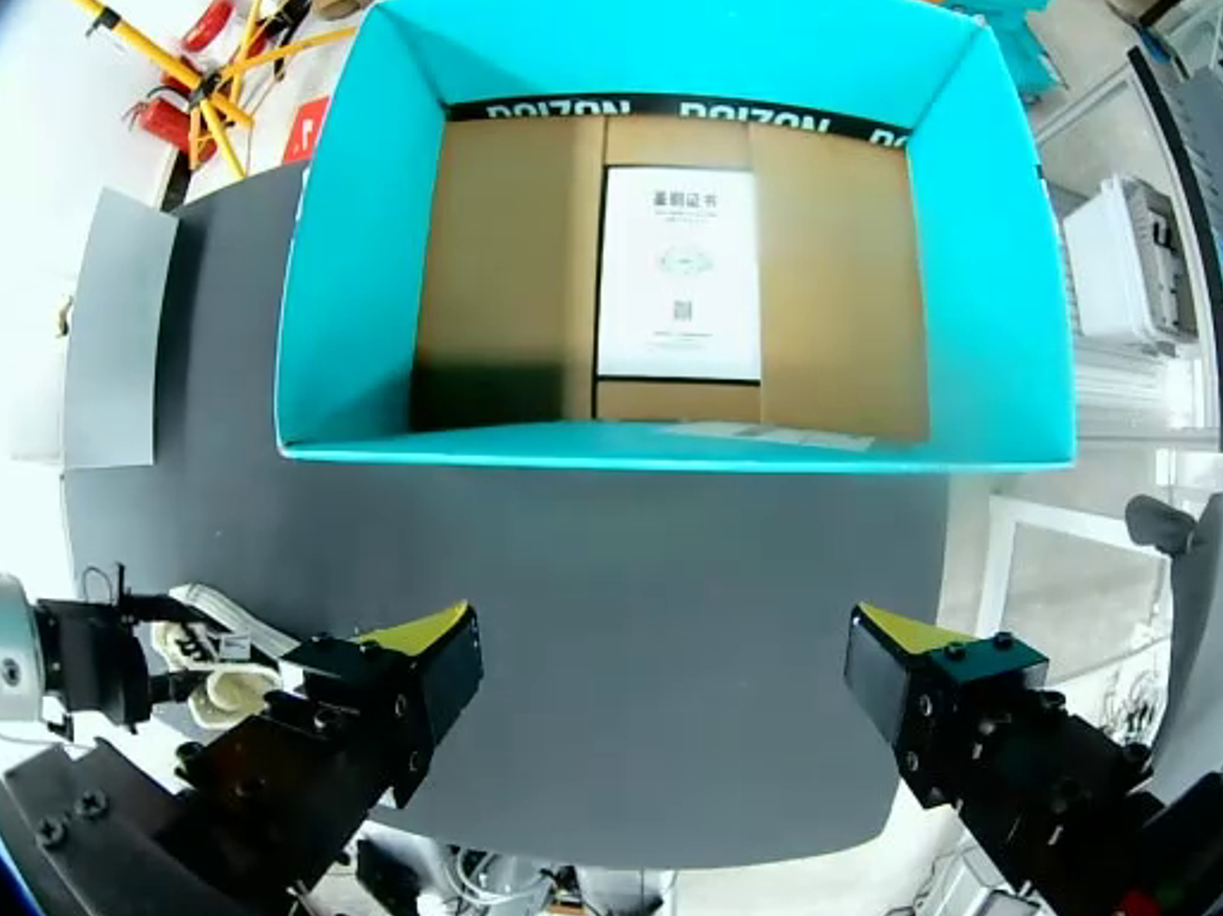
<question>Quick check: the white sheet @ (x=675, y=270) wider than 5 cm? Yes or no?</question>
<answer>yes</answer>
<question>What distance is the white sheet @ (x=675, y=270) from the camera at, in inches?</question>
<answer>about 14 in</answer>
